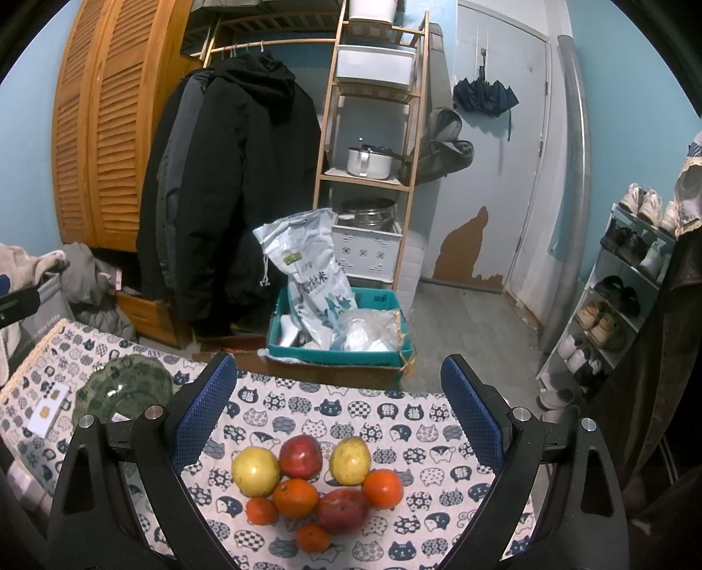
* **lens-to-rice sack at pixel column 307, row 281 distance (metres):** 0.66
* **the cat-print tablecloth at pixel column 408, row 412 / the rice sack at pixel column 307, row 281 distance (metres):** 0.39
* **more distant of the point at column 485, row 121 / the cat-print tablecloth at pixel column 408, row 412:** point at column 485, row 121
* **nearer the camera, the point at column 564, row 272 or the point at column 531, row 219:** point at column 564, row 272
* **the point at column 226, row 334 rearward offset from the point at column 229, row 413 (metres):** 0.57
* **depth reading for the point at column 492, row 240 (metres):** 1.59
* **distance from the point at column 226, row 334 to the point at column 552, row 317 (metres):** 1.61
